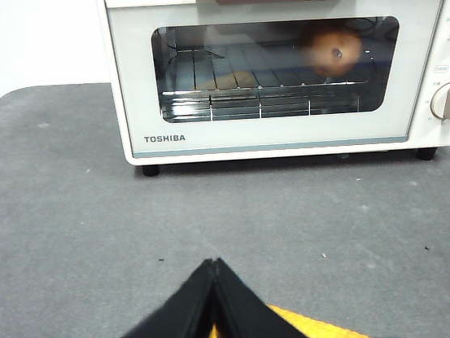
> Lining up with the potato at (334, 50) — what's the left/right and up/down move for the gripper? Reply in plain English.
Approximately 4.4 in to the right and 3.0 in up.
> tcp to the oven at (272, 141) along the approach axis, how far
Reply in plain English.
Estimated 11.0 in.
> The oven at (272, 141) is on the left or the right of the end effector? Reply in plain English.
Pretty sure it's right.
> How far must the end effector move forward until its tips are level with the potato at (334, 50)? Reply in plain English.
Close to 10.3 in.
